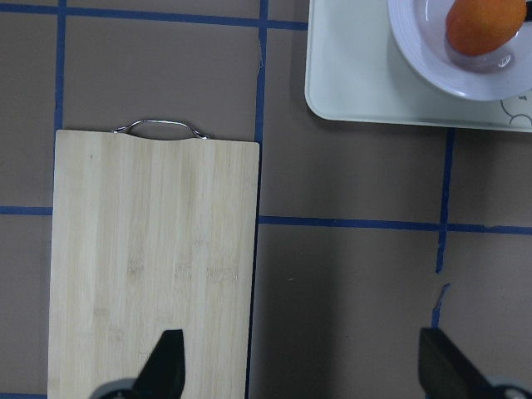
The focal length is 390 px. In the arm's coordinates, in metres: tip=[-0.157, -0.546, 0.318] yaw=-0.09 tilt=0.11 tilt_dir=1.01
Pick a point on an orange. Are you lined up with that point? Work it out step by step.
Orange: pixel (480, 25)
Spot straight below the gripper: (267, 243)
Offset right in the image ≈ 0.221 m
Offset up in the image ≈ 0.232 m
Image right, in the arm's axes = (cos(yaw), sin(yaw)) = (cos(-0.09), sin(-0.09)) = (0.996, -0.090)
Image up, in the arm's axes = (-sin(yaw), cos(yaw)) = (0.090, 0.996)
Move = offset right × image right + offset up × image up = 0.221 × (0.996, -0.090) + 0.232 × (0.090, 0.996) = (0.241, 0.211) m
New position = tip + move = (-0.157, -0.546) + (0.241, 0.211) = (0.084, -0.335) m
Length of the move = √(0.241² + 0.211²) = 0.320 m
Lined up (within 0.02 m)? 0.320 ≥ 0.02, so no
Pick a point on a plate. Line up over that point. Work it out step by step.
Plate: pixel (495, 75)
Spot straight below the gripper: (267, 243)
Offset right in the image ≈ 0.268 m
Offset up in the image ≈ 0.196 m
Image right, in the arm's axes = (cos(yaw), sin(yaw)) = (cos(-0.09), sin(-0.09)) = (0.996, -0.090)
Image up, in the arm's axes = (-sin(yaw), cos(yaw)) = (0.090, 0.996)
Move = offset right × image right + offset up × image up = 0.268 × (0.996, -0.090) + 0.196 × (0.090, 0.996) = (0.285, 0.171) m
New position = tip + move = (-0.157, -0.546) + (0.285, 0.171) = (0.128, -0.375) m
Length of the move = √(0.285² + 0.171²) = 0.332 m
Lined up already (within 0.02 m)? 0.332 ≥ 0.02, so no
